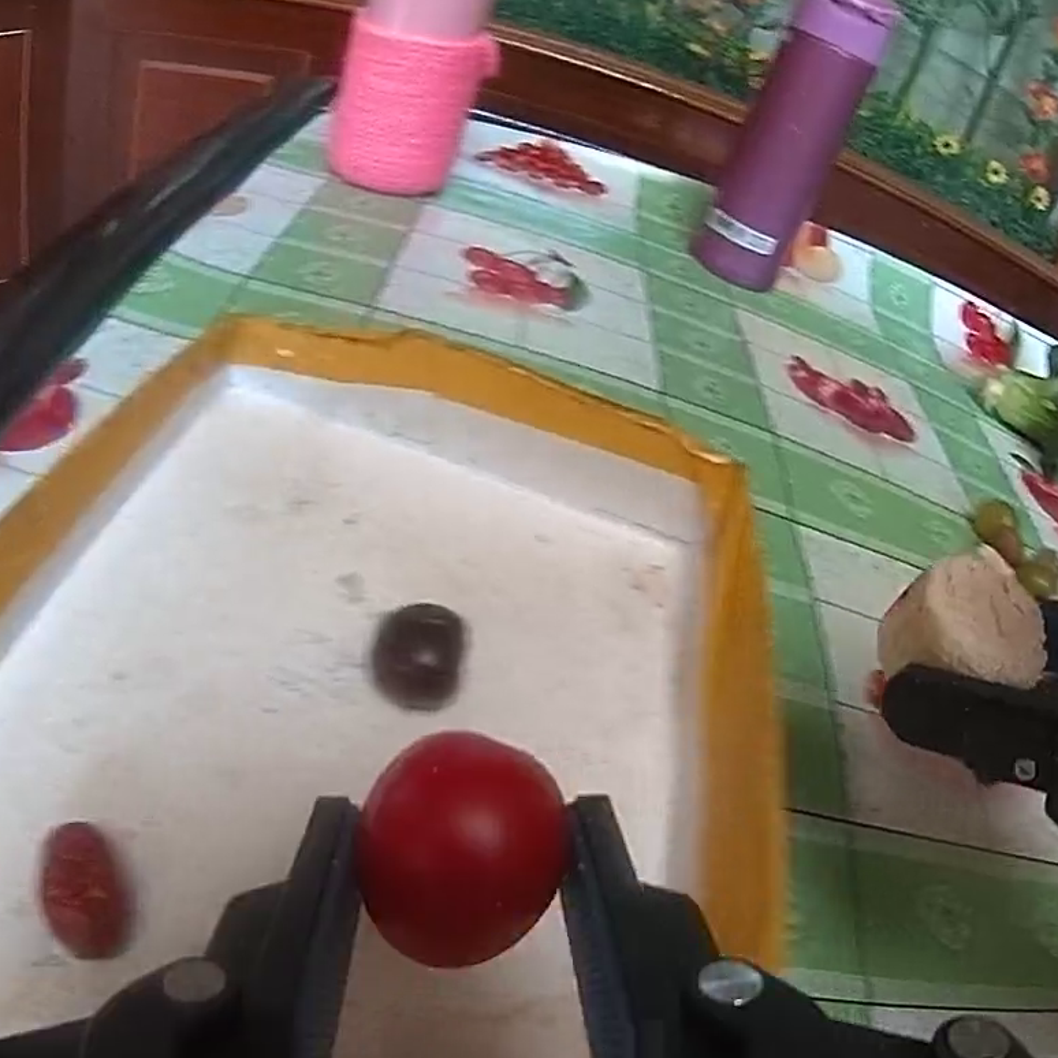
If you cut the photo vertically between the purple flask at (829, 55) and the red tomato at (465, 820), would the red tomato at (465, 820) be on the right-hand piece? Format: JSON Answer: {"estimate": "no"}
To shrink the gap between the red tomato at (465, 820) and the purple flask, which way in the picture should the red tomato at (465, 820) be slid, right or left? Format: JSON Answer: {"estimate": "right"}
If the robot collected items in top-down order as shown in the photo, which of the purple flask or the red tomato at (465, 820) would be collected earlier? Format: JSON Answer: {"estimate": "the purple flask"}
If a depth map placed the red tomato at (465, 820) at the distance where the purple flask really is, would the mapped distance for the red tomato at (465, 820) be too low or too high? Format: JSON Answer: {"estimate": "too high"}
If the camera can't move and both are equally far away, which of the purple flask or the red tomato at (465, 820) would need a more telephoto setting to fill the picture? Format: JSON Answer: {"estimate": "the red tomato"}
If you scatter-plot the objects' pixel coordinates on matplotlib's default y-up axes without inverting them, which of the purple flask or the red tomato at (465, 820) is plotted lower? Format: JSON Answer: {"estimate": "the purple flask"}
